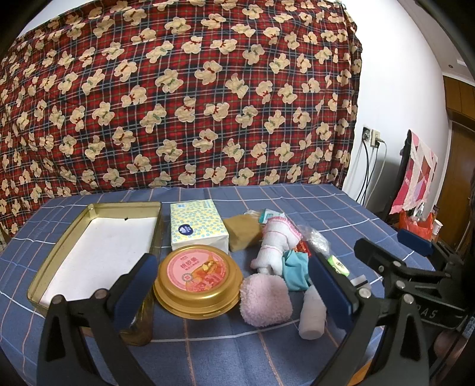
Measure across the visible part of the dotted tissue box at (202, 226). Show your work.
Actual size ~ 9.1 cm
Edge pixels: (170, 226), (224, 226)
Size in pixels = 224 - 170 = 54 px
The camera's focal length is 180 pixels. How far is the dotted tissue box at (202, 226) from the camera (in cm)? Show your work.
Depth = focal length * actual size / size in pixels = 180 * 9.1 / 54 = 30.3 cm
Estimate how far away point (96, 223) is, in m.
0.332
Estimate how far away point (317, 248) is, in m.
0.306
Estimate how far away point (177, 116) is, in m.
0.446
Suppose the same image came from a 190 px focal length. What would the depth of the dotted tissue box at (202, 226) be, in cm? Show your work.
Depth = focal length * actual size / size in pixels = 190 * 9.1 / 54 = 32.0 cm
